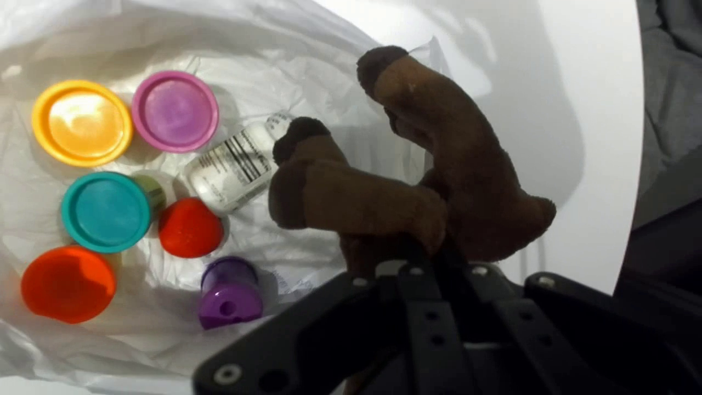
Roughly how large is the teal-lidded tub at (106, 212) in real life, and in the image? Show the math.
Real size ≈ 5.0 cm
Edge pixels: (106, 171), (106, 253)
Size in pixels = 253 − 171 = 82 px
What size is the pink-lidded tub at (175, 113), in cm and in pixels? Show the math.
Real size ≈ 5.1 cm
Edge pixels: (174, 71), (174, 153)
Size in pixels = 153 − 71 = 82 px
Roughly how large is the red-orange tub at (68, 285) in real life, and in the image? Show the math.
Real size ≈ 4.8 cm
Edge pixels: (58, 320), (79, 246)
Size in pixels = √((79 − 58)² + (320 − 246)²) = 77 px
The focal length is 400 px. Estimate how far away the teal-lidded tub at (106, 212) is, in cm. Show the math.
Depth = focal length × real size ÷ size in pixels = 400 × 5.0 ÷ 82 = 24.4 cm
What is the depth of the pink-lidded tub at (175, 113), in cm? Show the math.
Depth = focal length × real size ÷ size in pixels = 400 × 5.1 ÷ 82 = 24.9 cm
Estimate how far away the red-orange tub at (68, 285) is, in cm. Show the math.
Depth = focal length × real size ÷ size in pixels = 400 × 4.8 ÷ 77 = 24.9 cm
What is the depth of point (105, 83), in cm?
28.2
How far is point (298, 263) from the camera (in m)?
0.35
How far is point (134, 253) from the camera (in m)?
0.31
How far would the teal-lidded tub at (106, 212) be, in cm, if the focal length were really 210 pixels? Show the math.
Depth = focal length × real size ÷ size in pixels = 210 × 5.0 ÷ 82 = 12.8 cm
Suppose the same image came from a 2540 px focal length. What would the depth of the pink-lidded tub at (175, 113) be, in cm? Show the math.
Depth = focal length × real size ÷ size in pixels = 2540 × 5.1 ÷ 82 = 158.0 cm
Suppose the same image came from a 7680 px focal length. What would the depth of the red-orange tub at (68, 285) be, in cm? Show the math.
Depth = focal length × real size ÷ size in pixels = 7680 × 4.8 ÷ 77 = 478.8 cm
